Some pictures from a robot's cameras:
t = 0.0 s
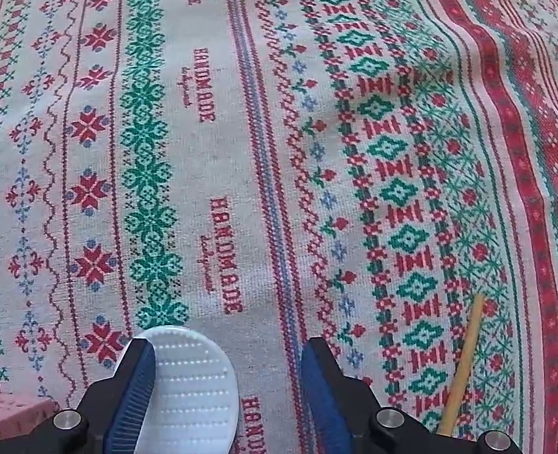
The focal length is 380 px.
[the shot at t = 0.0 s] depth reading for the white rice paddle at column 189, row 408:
11 cm
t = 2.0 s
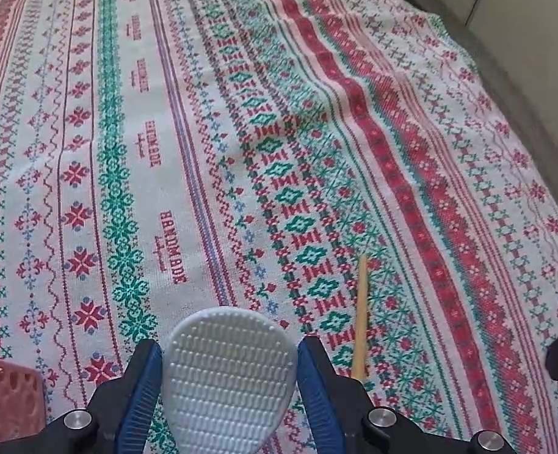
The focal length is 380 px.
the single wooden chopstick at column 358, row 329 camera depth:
18 cm
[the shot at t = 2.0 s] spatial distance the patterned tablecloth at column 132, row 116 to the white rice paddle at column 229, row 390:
19 cm
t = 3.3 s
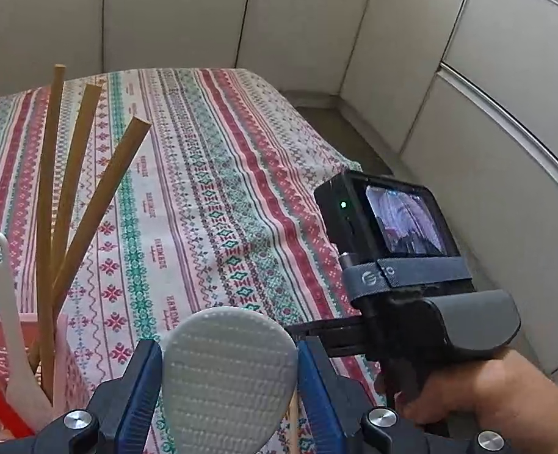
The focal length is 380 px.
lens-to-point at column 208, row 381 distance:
10 cm
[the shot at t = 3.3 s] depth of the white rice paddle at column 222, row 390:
10 cm
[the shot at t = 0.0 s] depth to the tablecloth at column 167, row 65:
14 cm
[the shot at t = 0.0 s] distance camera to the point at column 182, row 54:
15 cm
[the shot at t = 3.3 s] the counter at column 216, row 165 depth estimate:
46 cm
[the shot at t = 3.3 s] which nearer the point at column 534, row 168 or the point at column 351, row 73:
the point at column 534, row 168
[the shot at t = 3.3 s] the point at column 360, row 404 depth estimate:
8 cm
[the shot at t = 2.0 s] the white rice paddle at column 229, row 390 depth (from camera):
10 cm
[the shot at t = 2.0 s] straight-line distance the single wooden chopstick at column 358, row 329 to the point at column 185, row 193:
11 cm
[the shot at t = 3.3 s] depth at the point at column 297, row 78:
121 cm
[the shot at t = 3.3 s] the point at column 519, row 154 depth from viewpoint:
70 cm
